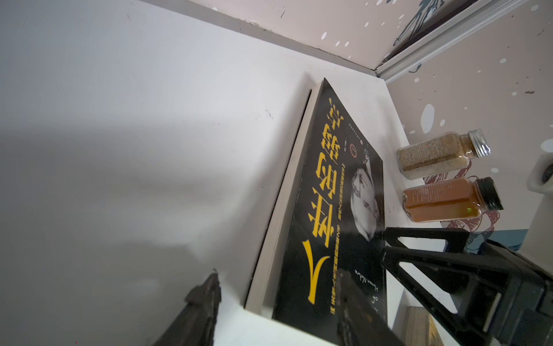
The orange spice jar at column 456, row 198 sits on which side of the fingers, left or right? Right.
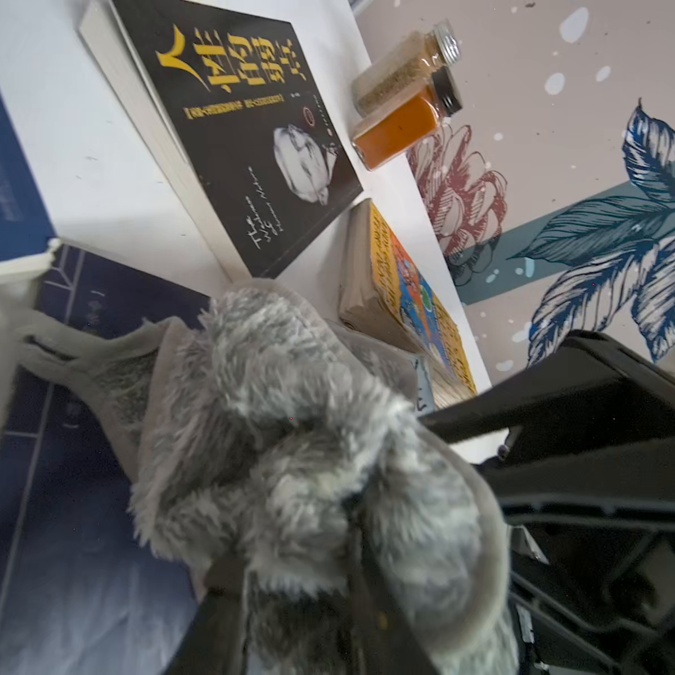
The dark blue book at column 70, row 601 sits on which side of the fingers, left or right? Left.
